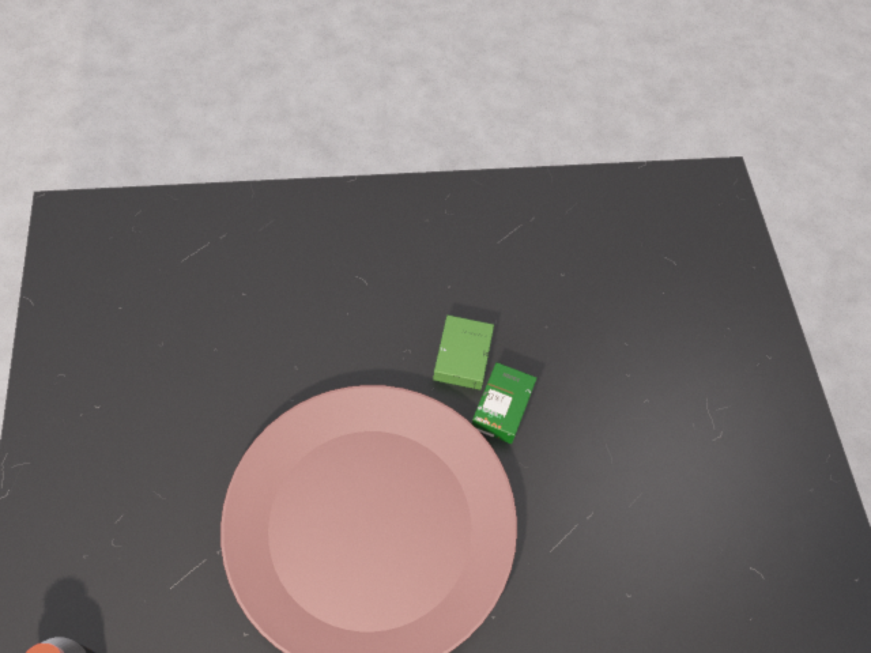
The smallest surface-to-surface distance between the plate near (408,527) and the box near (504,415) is 0.007 metres.
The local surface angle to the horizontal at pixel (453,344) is 0 deg.
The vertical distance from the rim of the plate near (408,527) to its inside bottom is 0.021 metres.
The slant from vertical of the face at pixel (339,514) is 90 deg.
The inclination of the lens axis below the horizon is 62 deg.
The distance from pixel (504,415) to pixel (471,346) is 0.082 metres.
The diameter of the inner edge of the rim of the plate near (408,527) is 0.261 metres.
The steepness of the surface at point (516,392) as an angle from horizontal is 0 deg.
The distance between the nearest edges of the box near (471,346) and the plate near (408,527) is 0.031 metres.
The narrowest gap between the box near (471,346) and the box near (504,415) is 0.005 metres.
